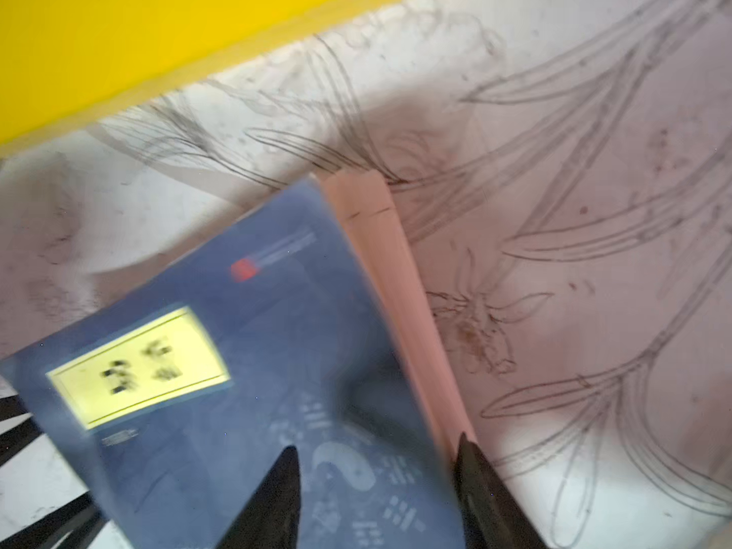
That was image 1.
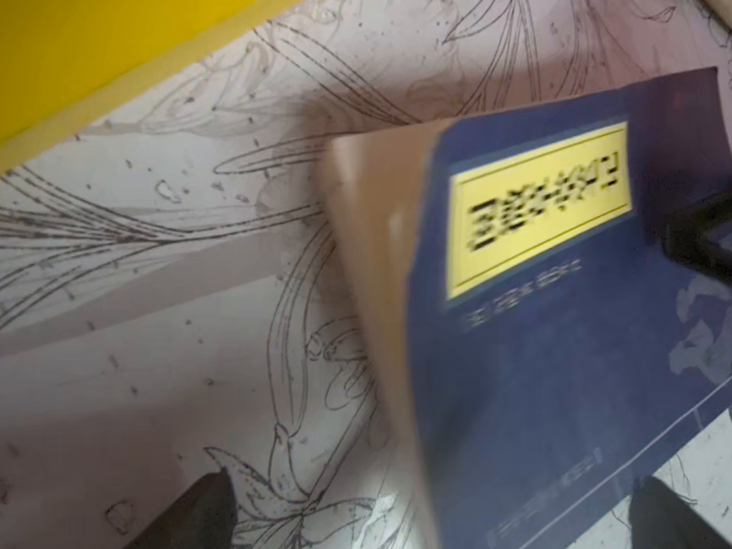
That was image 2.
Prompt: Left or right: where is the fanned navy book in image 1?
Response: Left

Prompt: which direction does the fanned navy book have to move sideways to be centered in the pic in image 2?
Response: Left

